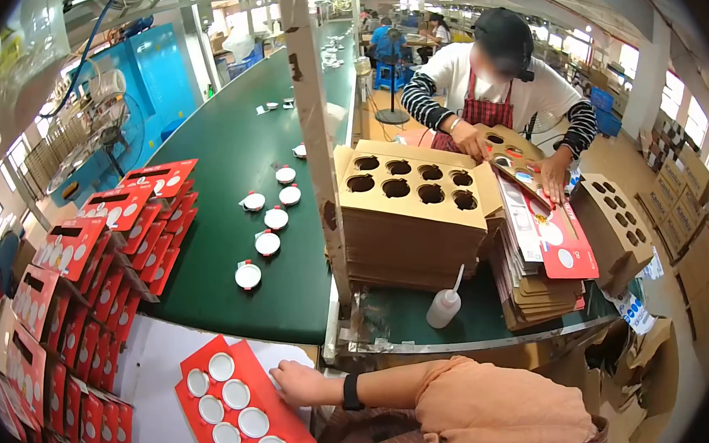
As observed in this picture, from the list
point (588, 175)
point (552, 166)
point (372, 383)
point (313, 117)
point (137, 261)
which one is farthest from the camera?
point (588, 175)

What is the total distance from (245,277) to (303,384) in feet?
1.186

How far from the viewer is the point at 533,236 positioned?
18.91 inches

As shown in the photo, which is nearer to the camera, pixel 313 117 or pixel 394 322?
pixel 313 117

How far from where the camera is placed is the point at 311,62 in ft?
0.755

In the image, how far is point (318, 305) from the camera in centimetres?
61.6

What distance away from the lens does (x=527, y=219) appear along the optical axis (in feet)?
1.688

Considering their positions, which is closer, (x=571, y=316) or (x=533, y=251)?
(x=533, y=251)

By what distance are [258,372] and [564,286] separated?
2.434ft

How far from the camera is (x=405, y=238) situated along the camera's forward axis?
0.520 metres

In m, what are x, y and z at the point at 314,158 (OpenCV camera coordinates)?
(-0.049, -0.079, 0.316)

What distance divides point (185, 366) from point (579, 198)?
133.3cm

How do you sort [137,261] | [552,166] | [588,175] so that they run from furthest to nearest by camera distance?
[588,175] > [552,166] > [137,261]

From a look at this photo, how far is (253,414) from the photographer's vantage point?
41.0cm

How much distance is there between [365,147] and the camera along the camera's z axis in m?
0.658

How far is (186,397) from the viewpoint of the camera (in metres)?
0.426

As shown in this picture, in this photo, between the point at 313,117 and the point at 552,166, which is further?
the point at 552,166

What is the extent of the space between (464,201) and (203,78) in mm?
4159

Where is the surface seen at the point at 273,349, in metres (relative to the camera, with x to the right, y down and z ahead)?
(-0.191, 0.302, 0.540)

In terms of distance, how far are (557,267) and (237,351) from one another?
75.2 centimetres

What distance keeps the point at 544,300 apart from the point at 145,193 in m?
1.037

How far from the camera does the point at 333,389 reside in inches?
14.50

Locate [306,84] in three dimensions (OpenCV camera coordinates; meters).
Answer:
(-0.051, -0.149, 0.249)
